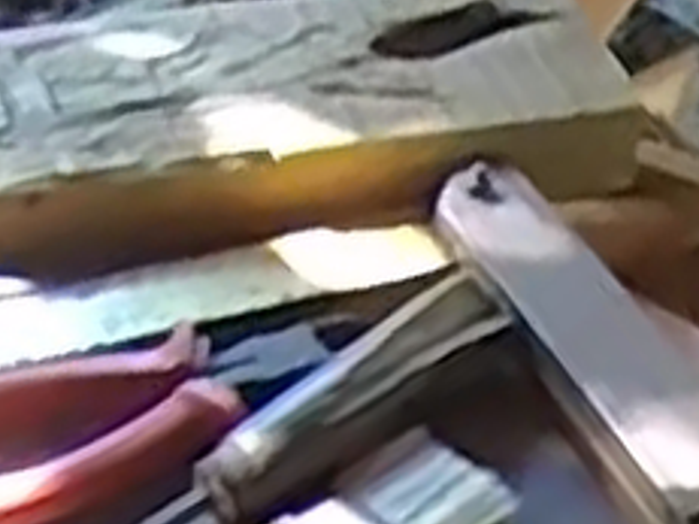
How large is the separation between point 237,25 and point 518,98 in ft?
0.40

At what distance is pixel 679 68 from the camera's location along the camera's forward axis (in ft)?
3.38

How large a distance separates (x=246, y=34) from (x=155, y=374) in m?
0.18

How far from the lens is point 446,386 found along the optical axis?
0.64 m

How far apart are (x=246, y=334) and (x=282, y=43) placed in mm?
154

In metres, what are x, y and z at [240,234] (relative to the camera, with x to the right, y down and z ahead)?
(-0.040, -0.010, 0.712)

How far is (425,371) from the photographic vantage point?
24.92 inches

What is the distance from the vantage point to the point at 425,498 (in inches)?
23.86

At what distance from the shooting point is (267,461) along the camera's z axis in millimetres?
611

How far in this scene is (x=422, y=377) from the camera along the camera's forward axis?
63.1 centimetres

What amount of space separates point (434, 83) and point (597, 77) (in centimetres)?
7.5

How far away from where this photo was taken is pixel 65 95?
0.75 m

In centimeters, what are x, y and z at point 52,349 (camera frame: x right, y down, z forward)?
(-10.3, 3.0, 66.5)

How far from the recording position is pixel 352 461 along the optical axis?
2.020ft

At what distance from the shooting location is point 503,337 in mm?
652

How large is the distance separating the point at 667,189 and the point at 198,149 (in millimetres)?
249

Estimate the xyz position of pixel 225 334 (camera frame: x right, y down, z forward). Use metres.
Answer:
(-0.043, 0.025, 0.666)

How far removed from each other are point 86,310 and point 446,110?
6.13 inches
